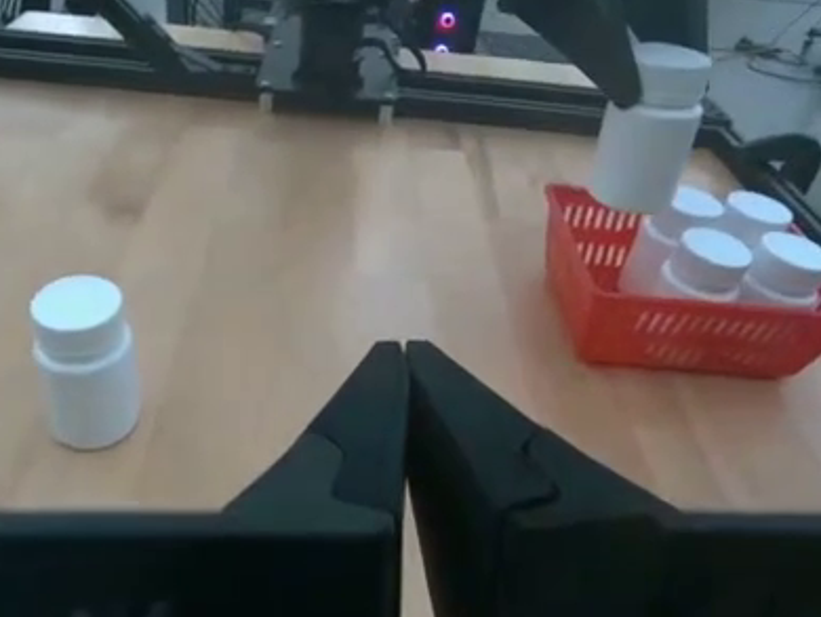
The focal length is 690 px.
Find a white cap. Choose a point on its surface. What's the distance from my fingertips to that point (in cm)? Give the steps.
Where the fingertips would meet: at (405, 395), depth ≈ 10.9 cm
White cap: at (76, 304), depth ≈ 28.0 cm
Forward = object depth - fingertip depth = 28.0 - 10.9 = 17.1 cm
Right of the fingertips ≈ -11.8 cm
Down from the fingertips ≈ -0.8 cm
Total distance = √(forward² + right² + down²) = √(17.1² + (-11.8)² + (-0.8)²) = 20.8 cm
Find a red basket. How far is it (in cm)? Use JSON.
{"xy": [651, 333], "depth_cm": 36.2}
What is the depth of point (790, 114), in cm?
333.3
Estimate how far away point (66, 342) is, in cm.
27.2
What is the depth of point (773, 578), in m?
0.04
